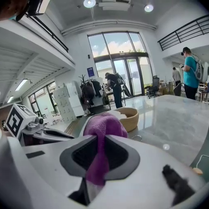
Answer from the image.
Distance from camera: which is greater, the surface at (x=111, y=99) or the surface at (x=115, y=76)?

surface at (x=111, y=99)

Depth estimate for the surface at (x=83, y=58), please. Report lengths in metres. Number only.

2.69

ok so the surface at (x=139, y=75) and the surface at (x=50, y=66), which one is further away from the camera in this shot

surface at (x=139, y=75)

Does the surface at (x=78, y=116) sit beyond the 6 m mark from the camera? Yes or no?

No.

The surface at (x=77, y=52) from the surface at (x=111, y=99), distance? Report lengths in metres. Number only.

3.11

